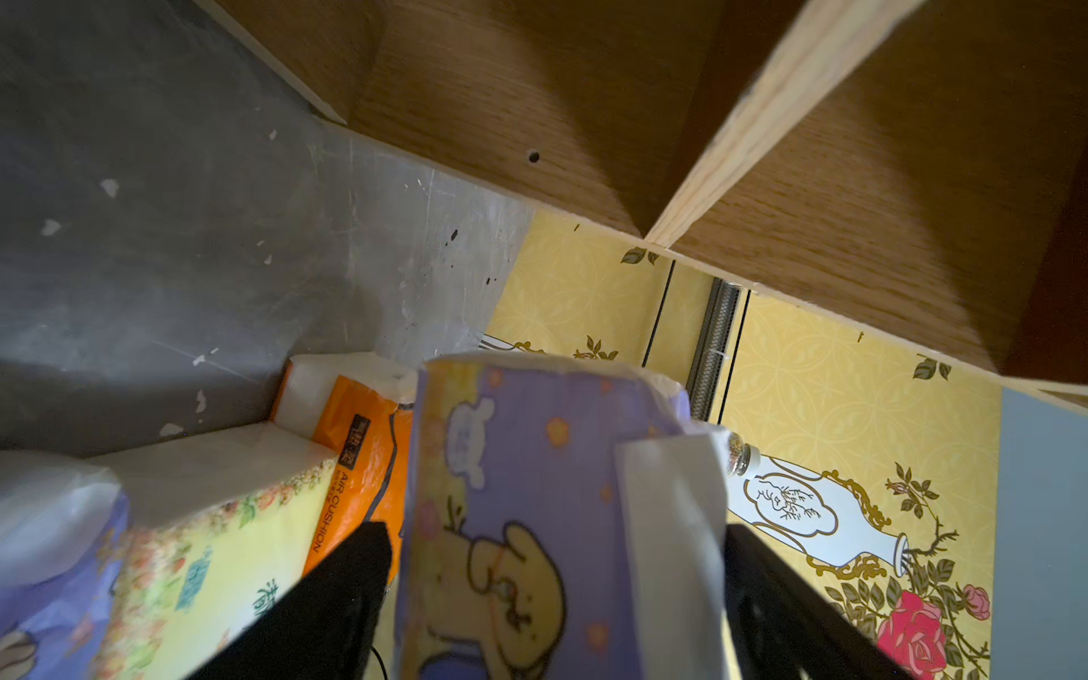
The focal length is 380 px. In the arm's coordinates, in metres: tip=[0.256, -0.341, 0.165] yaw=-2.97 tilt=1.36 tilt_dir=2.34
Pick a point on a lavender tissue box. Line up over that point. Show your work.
Lavender tissue box: at (530, 530)
Spot straight below the gripper: (8, 313)
Error right in the picture ≈ 0.007 m
Error up in the picture ≈ 0.019 m (as if seen from straight overhead; perspective puts the point's pixel below the landing spot)
Picture right, in the arm's axes = (cos(yaw), sin(yaw)) = (cos(-2.97), sin(-2.97)) = (-0.985, -0.171)
Picture up, in the arm's axes = (-sin(yaw), cos(yaw)) = (0.171, -0.985)
Move = error right × picture right + error up × picture up = 0.007 × (-0.985, -0.171) + 0.019 × (0.171, -0.985) = (-0.004, -0.020) m
Target = tip + move = (0.256, -0.341) + (-0.004, -0.020) = (0.252, -0.361) m
Distance to move = √((-0.004)² + (-0.020)²) = 0.02040 m
Already lined up (within 0.02 m)? 0.02040 ≥ 0.02, so no
